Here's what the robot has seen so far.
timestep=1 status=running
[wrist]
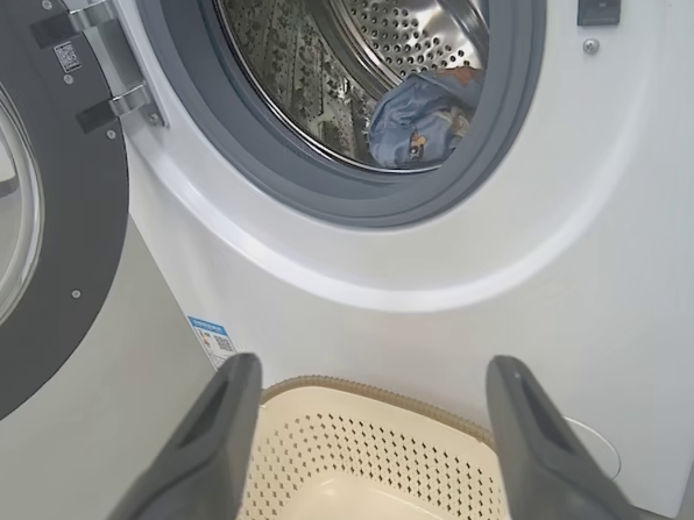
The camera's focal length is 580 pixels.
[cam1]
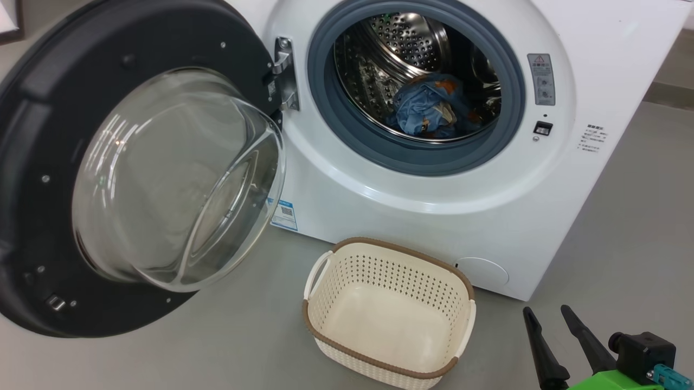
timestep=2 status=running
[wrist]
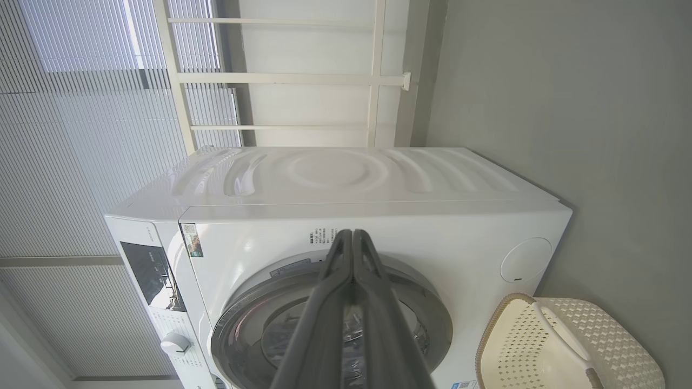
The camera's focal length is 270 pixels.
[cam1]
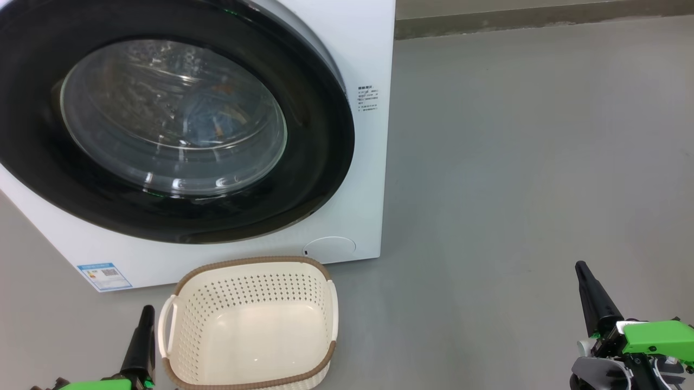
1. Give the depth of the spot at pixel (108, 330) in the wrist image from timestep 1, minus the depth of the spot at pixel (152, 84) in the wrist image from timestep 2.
-15.7 cm
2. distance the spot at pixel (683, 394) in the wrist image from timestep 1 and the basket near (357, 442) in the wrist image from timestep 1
31.5 cm
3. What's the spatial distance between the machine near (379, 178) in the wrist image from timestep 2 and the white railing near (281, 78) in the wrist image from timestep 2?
70.7 cm
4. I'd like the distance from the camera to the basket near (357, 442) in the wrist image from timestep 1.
59.2 cm
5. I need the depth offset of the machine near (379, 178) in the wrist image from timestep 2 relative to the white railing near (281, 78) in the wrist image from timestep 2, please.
-47.7 cm
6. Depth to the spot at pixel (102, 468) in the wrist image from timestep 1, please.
69.1 cm
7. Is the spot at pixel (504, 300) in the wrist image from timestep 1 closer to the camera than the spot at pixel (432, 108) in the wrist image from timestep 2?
yep
